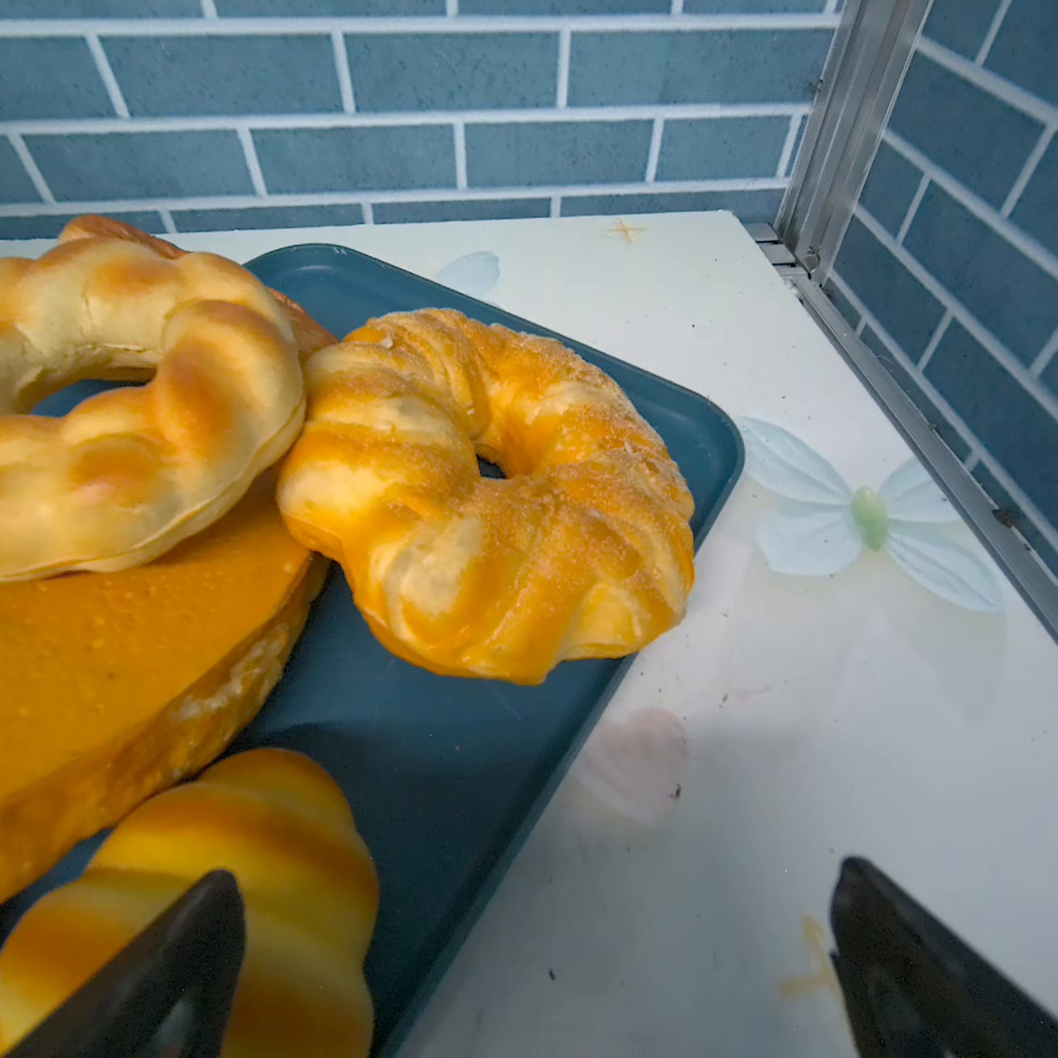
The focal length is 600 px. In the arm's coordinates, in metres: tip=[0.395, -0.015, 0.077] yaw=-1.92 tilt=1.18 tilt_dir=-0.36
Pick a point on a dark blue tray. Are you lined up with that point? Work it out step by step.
Dark blue tray: pixel (444, 755)
Going straight down, the gripper lands at: (518, 969)
Offset right in the picture ≈ -0.021 m
Offset up in the picture ≈ 0.048 m
Picture right, in the arm's axes = (cos(yaw), sin(yaw)) = (cos(-1.92), sin(-1.92)) = (-0.342, -0.940)
Picture up, in the arm's axes = (-sin(yaw), cos(yaw)) = (0.940, -0.342)
Move = offset right × picture right + offset up × picture up = -0.021 × (-0.342, -0.940) + 0.048 × (0.940, -0.342) = (0.052, 0.003) m
Target = tip + move = (0.395, -0.015) + (0.052, 0.003) = (0.447, -0.012) m
Length of the move = √(0.052² + 0.003²) = 0.052 m
Lined up (within 0.02 m)? 0.052 ≥ 0.02, so no
